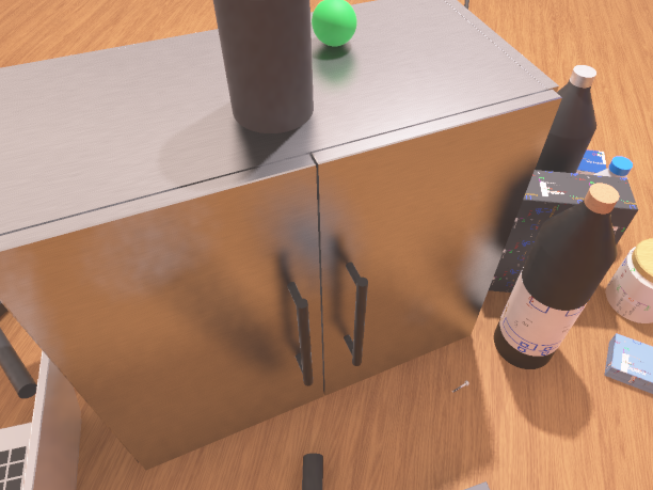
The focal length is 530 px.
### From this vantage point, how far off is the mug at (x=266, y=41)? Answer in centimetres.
36.5 cm

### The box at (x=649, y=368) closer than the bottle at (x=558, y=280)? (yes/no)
No

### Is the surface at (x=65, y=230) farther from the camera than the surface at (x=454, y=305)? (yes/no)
No

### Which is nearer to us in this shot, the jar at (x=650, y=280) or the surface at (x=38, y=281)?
The surface at (x=38, y=281)

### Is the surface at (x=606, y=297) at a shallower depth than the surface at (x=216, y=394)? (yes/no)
No

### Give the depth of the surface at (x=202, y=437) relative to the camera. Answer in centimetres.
66.3 cm

